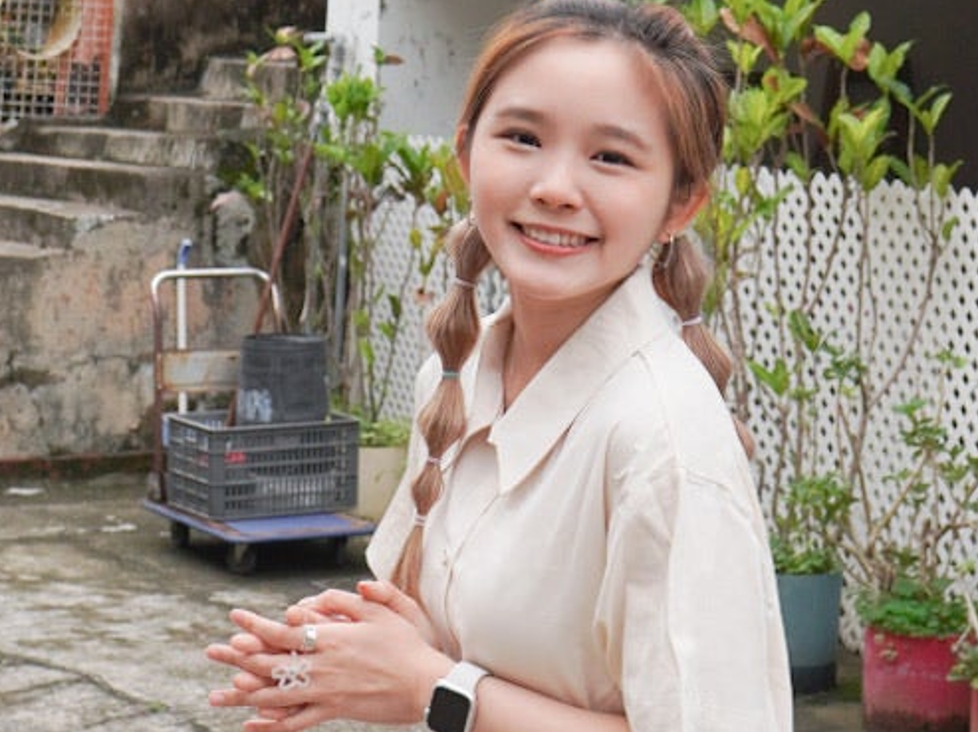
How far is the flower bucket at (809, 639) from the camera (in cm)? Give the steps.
Endpoints: (809, 571), (809, 692)
Real size ≈ 38.4 cm
Size in the image = 692 − 571 = 121 px
Focal length ≈ 2800 px
Distance from the camera = focal length × real size / size in the image = 2800 × 38.4 / 121 = 888.6 cm
